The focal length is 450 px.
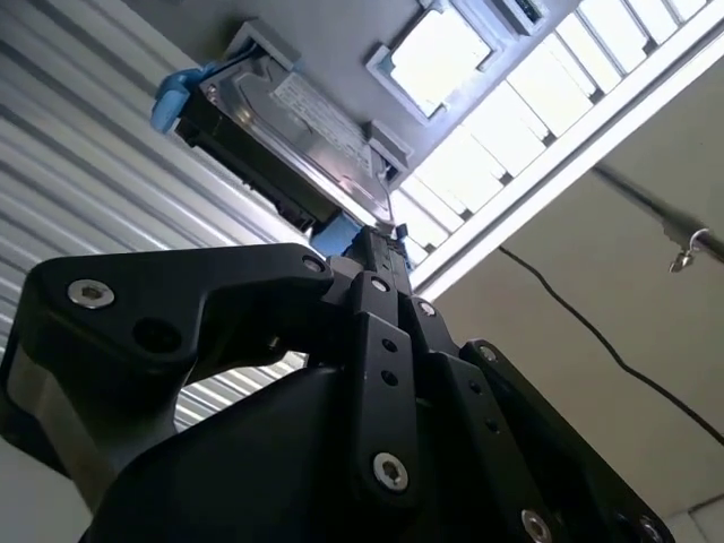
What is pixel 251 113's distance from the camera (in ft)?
0.541

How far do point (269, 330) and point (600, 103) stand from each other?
29.5cm

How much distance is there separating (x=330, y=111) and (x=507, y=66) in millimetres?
117

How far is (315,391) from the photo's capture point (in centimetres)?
8.2

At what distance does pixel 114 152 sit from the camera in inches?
12.50

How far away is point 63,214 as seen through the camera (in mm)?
343

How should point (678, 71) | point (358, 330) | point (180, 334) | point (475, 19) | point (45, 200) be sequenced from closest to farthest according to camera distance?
point (180, 334) → point (358, 330) → point (475, 19) → point (678, 71) → point (45, 200)

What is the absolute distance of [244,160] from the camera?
0.546 feet

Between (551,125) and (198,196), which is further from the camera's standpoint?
(198,196)

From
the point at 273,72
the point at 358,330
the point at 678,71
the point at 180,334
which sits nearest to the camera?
the point at 180,334

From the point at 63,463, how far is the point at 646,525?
0.097m

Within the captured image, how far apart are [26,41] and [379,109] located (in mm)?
227

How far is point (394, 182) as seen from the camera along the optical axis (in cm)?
32.0

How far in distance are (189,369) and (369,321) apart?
0.131 feet

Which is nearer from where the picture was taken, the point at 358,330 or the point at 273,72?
the point at 358,330

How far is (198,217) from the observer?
0.346 meters

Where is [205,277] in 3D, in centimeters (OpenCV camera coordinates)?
(-3.1, 0.2, 9.0)

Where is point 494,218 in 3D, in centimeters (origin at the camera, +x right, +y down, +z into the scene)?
(10.5, -3.9, 35.0)

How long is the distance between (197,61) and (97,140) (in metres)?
0.096

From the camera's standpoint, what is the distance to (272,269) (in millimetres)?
103

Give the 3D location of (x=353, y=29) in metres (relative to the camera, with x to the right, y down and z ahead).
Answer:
(-0.004, -0.146, 0.271)

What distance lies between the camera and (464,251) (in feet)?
1.194
